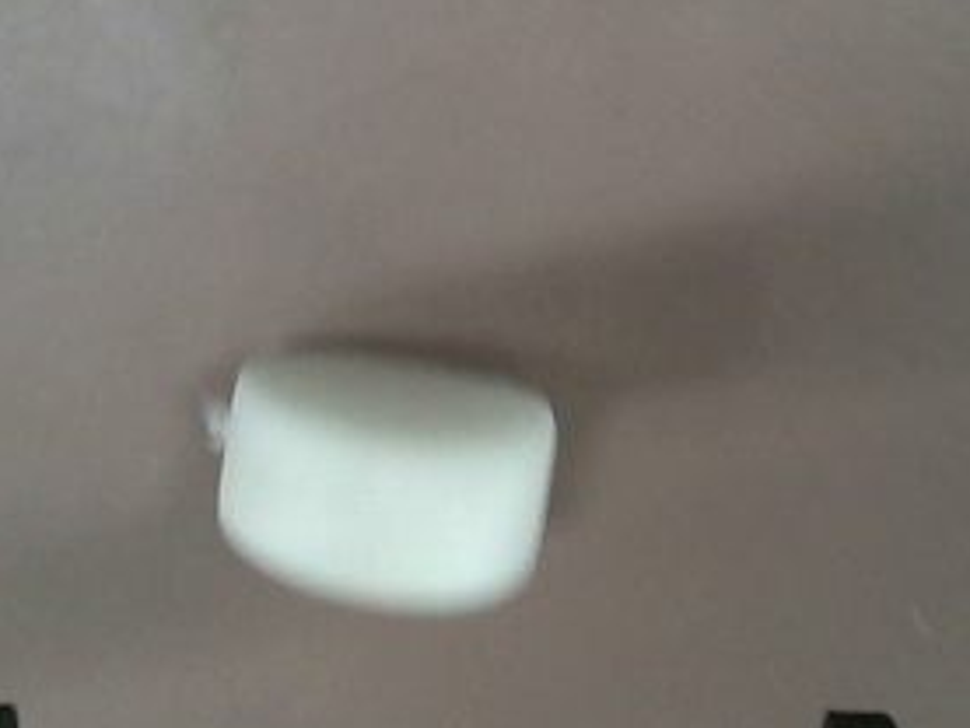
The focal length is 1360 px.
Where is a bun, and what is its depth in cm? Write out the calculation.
Position in the image: (390, 474)
Endpoints: (211, 450), (546, 506)
Apparent size = √((546 − 211)² + (506 − 450)²) = 340 px
True size ≈ 6.5 cm
Distance = focal length × true size ÷ apparent size = 1360 × 6.5 ÷ 340 = 26.0 cm
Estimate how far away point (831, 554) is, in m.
0.289
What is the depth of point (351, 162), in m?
0.268
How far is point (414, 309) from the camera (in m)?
0.276
